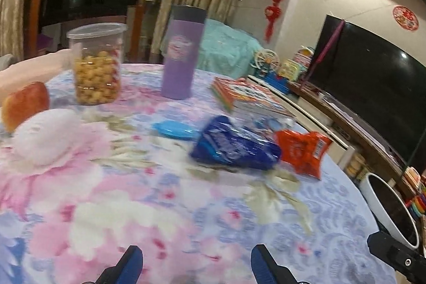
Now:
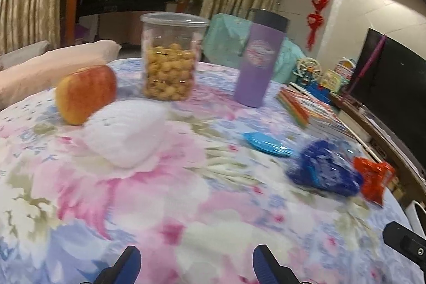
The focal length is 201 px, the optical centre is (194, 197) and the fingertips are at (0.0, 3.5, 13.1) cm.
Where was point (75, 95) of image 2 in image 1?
[13, 111]
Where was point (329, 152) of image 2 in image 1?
[225, 126]
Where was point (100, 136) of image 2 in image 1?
[22, 143]
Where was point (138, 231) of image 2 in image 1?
[45, 213]
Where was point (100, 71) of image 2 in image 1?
[31, 88]
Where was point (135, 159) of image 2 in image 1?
[49, 157]
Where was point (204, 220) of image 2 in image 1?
[94, 200]
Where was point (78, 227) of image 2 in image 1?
[8, 215]
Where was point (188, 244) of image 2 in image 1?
[78, 220]
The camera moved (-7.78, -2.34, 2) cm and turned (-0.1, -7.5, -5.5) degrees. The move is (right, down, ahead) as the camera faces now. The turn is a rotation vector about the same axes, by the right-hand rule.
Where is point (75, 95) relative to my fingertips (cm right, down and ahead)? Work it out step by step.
In image 1: (13, 111)
Lens distortion: too large to triangulate
Estimated depth ~ 18.5 cm
Right of the camera ~ -14.3 cm
Down from the camera ~ -12.1 cm
From the fingertips = (right, down, depth) - fingertips = (-14.3, -12.1, 18.5) - (0.0, 3.5, 13.1) = (-14.3, -15.6, 5.4) cm
Would closing now pinch that exact spot? no
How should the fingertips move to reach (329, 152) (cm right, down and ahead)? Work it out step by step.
In image 1: (225, 126)
Lens distortion: too large to triangulate
Estimated depth ~ 17.6 cm
Right of the camera ~ 14.4 cm
Down from the camera ~ -4.8 cm
From the fingertips = (right, down, depth) - fingertips = (14.4, -4.8, 17.6) - (0.0, 3.5, 13.1) = (14.4, -8.3, 4.5) cm
Would closing now pinch that exact spot? no
